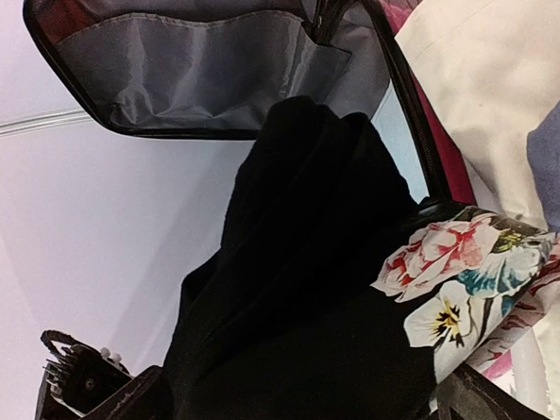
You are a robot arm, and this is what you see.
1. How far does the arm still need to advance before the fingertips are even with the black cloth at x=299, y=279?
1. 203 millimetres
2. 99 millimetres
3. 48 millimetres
3
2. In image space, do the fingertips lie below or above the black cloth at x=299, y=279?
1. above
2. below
2
